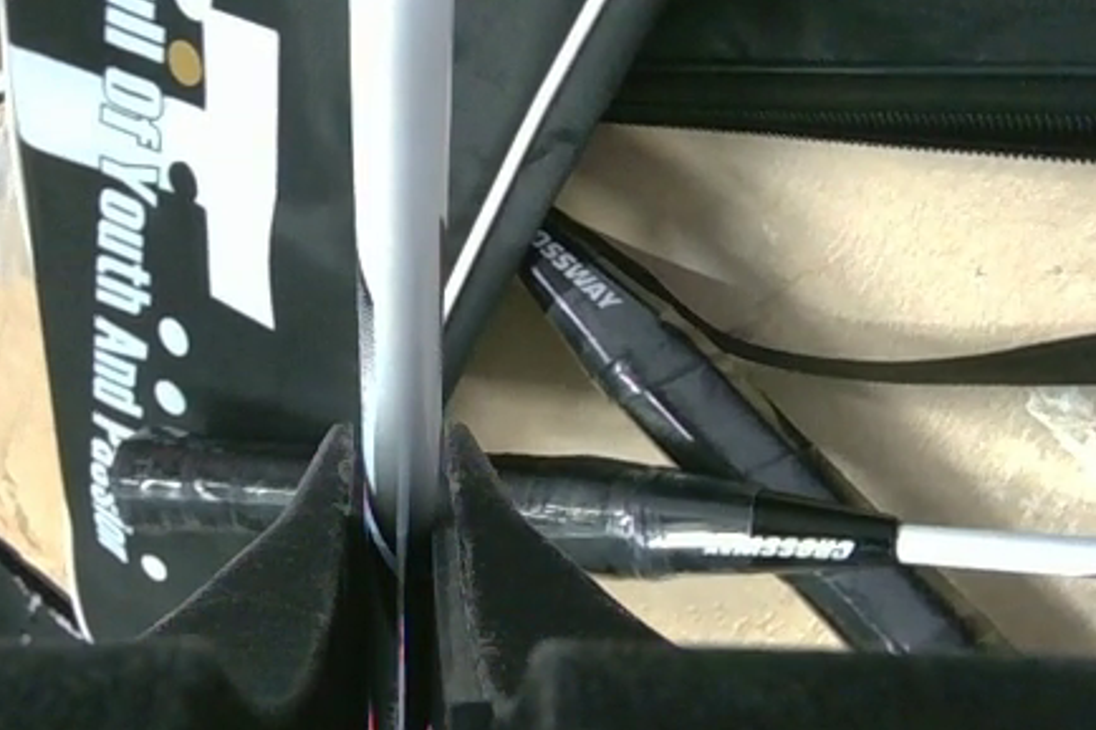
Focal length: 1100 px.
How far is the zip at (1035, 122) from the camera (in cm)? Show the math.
Real size: about 1.6 cm
Opposite edges: (1035, 156), (1037, 70)
Apparent size = sqrt((1037 - 1035)^2 + (156 - 70)^2) = 86 px
Distance = focal length * real size / apparent size = 1100 * 1.6 / 86 = 20.5 cm
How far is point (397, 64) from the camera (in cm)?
7.1
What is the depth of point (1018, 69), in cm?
20.8
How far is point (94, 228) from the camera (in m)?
0.321
